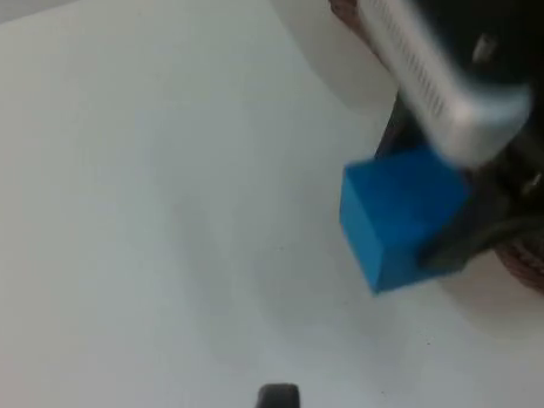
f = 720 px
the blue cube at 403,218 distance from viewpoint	32 cm.
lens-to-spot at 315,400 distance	43 cm.
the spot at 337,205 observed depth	51 cm.
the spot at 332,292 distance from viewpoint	47 cm.
